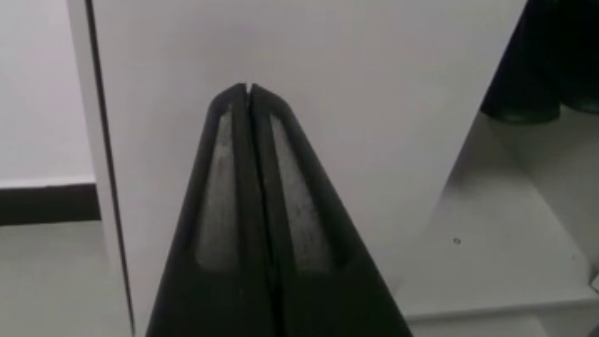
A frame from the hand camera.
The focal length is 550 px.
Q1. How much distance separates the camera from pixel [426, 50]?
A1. Around 31.5 cm

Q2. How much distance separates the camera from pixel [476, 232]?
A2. Around 63.0 cm

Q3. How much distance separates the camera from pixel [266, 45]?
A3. Around 28.2 cm

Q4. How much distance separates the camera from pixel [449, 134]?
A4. Around 37.1 cm

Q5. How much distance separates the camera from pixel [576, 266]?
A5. Around 61.9 cm

